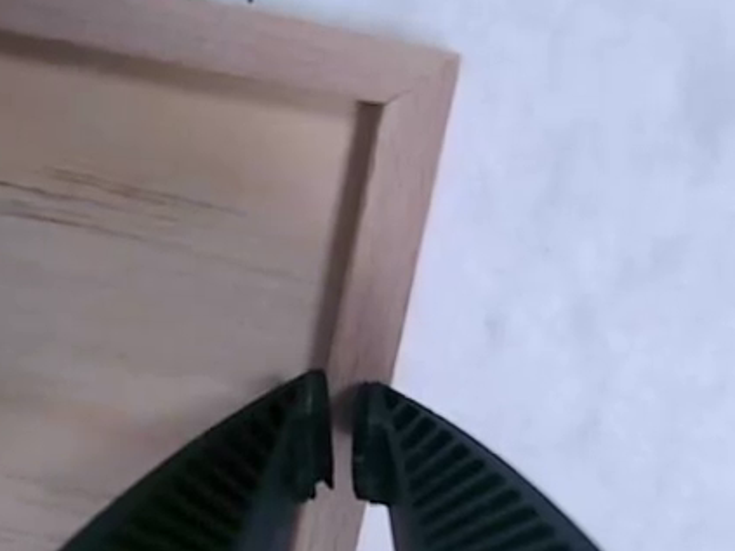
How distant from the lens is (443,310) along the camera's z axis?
0.461 feet

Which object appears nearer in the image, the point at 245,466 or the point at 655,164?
the point at 245,466

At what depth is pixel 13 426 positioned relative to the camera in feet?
0.472

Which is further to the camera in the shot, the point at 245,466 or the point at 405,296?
the point at 405,296

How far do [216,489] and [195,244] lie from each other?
0.049 meters

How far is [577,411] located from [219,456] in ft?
0.232

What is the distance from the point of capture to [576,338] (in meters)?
0.143

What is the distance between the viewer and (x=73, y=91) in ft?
0.413

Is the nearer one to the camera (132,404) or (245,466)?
(245,466)

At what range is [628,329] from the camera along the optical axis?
0.469ft

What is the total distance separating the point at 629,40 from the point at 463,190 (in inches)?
1.46

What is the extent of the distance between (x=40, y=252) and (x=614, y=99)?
0.334ft

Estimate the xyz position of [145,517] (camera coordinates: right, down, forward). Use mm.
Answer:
(-27, 29, 95)

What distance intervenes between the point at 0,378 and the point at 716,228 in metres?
0.131

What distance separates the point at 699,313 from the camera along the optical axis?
0.469 feet

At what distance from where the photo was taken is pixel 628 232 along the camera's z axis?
0.457 ft

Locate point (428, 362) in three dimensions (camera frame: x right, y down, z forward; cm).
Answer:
(1.1, 1.6, 14.2)

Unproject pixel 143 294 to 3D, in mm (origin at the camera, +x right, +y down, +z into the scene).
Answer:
(-40, 3, 138)

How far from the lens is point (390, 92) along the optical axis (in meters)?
0.129

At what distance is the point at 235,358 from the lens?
14.0cm

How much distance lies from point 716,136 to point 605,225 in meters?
0.024
